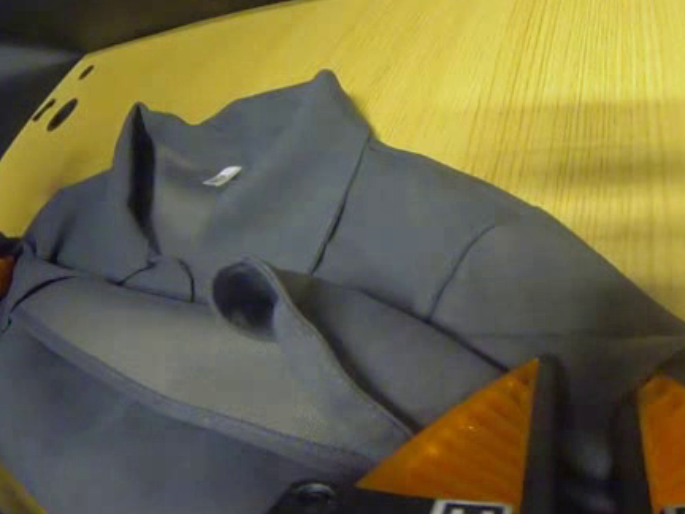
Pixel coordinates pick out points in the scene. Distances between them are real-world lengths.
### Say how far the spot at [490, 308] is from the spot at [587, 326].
Approximately 3.6 centimeters

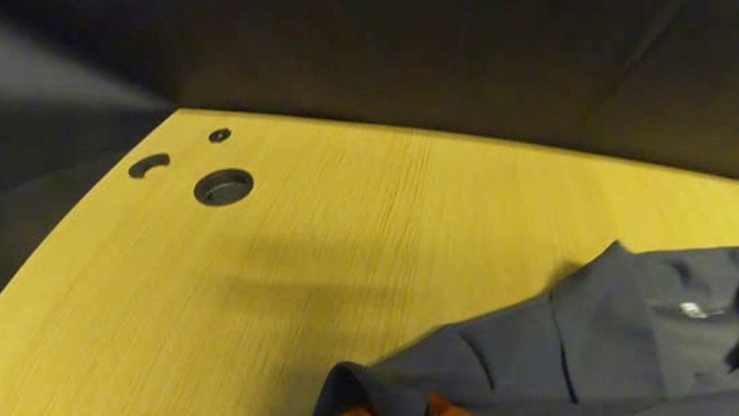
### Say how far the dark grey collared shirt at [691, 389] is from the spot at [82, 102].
Approximately 60.3 centimeters

